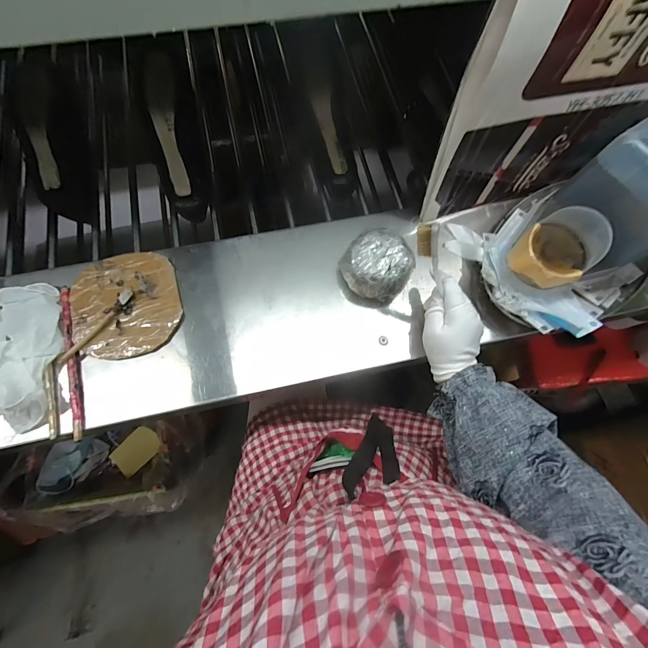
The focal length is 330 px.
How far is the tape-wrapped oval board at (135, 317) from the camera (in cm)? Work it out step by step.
Edges: (70, 308), (183, 308)
True size across the view ~ 15.9 cm
Size in the image = 183 - 70 = 113 px
Distance from the camera = focal length * true size / size in the image = 330 * 15.9 / 113 = 46.4 cm
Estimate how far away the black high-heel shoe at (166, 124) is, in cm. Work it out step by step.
Edges: (151, 46), (192, 222)
True size across the view ~ 30.0 cm
Size in the image = sqrt((192 - 151)**2 + (222 - 46)**2) = 181 px
Distance from the camera = focal length * true size / size in the image = 330 * 30.0 / 181 = 54.7 cm
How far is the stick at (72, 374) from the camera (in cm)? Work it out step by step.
Edges: (65, 288), (80, 440)
True size across the view ~ 20.2 cm
Size in the image = sqrt((80 - 65)**2 + (440 - 288)**2) = 153 px
Distance from the camera = focal length * true size / size in the image = 330 * 20.2 / 153 = 43.6 cm
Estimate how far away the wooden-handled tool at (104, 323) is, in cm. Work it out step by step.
Edges: (132, 291), (57, 367)
True size across the view ~ 14.4 cm
Size in the image = sqrt((132 - 57)**2 + (367 - 291)**2) = 107 px
Distance from the camera = focal length * true size / size in the image = 330 * 14.4 / 107 = 44.4 cm
